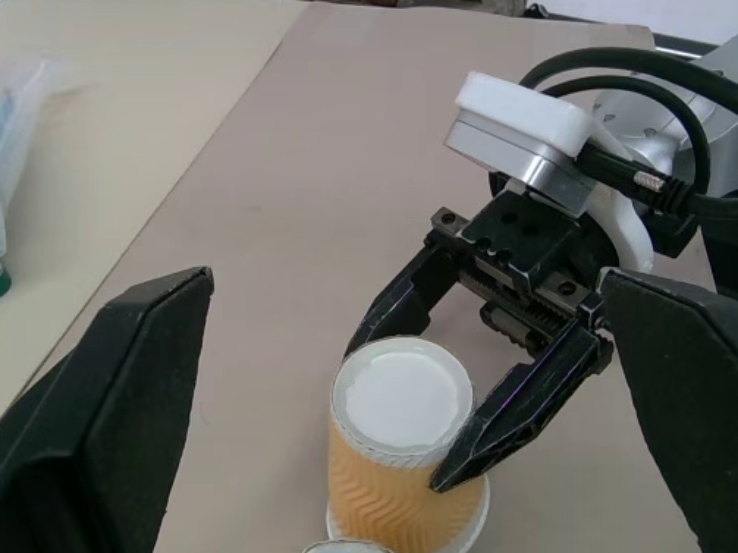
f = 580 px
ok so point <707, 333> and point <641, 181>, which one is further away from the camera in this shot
Point <641, 181>.
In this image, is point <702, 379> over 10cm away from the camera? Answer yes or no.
No.
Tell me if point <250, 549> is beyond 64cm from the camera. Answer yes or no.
No.
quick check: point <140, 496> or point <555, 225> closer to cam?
Point <140, 496>.
